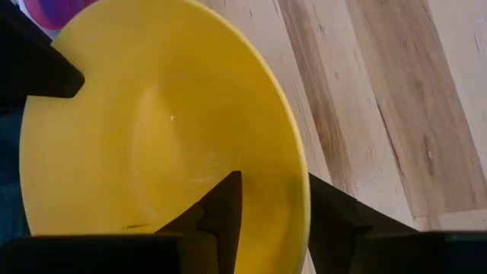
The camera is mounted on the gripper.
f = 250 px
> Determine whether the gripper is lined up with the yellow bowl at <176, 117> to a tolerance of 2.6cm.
no
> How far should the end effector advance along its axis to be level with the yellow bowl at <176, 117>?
2.9cm
